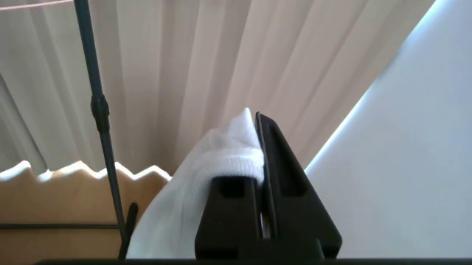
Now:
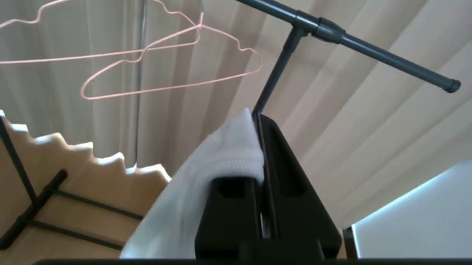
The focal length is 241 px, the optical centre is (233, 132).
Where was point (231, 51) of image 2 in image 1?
out of view
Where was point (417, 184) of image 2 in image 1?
[346, 110]
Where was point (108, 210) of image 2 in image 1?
[18, 226]
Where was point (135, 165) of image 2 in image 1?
[48, 168]
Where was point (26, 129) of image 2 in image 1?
out of view
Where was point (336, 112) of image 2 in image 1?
[239, 46]
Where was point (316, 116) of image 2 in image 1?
[221, 57]
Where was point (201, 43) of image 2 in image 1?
out of view
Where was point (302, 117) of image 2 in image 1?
[206, 62]
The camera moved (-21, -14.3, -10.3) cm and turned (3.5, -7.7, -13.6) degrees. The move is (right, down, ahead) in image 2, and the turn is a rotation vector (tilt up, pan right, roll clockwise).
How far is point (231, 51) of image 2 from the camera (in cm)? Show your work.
In image 1: out of view, so can't triangulate
Estimated depth ≈ 88.2 cm
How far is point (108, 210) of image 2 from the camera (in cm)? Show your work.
In image 1: (18, 226)
Lens distortion: small
Corrected for the turn = (18, 226) rotated by (-3.5, 7.7, 13.6) degrees = (51, 187)
Parallax in x = 51 − 108 = -57 px
Pixels from centre = 51 − 233 = -182 px
Depth = (focal length × move right − pixels from centre × move ahead) / parallax = (241 × (-21) − (-182) × (-10.3)) / (-57) = (-5061 − 1874.6) / (-57) = -6935.6 / (-57) = 121.7 cm
